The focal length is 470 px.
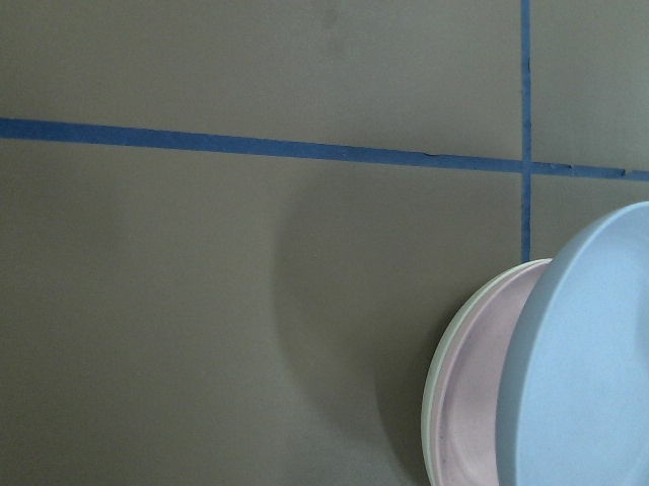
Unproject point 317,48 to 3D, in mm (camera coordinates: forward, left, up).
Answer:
(303, 5, 127)

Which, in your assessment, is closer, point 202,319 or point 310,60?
point 202,319

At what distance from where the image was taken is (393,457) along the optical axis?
33.4 cm

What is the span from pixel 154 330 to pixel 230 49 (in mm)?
170

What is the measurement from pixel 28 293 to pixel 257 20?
20.0 cm

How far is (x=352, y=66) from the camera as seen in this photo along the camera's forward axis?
314mm

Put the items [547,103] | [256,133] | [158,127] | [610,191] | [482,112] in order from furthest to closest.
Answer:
1. [610,191]
2. [547,103]
3. [482,112]
4. [256,133]
5. [158,127]

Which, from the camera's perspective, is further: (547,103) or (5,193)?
(547,103)

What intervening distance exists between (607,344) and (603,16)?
0.302m

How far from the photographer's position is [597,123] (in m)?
0.417

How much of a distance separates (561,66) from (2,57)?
1.309ft

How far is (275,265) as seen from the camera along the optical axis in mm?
295

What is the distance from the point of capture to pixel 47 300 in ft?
0.798

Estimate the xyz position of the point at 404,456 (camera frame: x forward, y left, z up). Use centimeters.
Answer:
(33.8, -5.7, -15.1)

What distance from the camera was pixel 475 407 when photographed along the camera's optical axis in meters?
0.347

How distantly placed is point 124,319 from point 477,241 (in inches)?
9.96

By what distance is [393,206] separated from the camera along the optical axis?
12.99 inches

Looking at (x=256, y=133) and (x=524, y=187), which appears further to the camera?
(x=524, y=187)

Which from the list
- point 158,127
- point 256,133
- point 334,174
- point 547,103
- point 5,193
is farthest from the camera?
point 547,103

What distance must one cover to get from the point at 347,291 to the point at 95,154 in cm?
17.1

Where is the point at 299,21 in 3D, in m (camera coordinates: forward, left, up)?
(0.298, 0.016, 0.142)

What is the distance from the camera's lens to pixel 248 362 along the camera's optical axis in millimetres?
289

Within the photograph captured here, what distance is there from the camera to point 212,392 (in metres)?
0.281
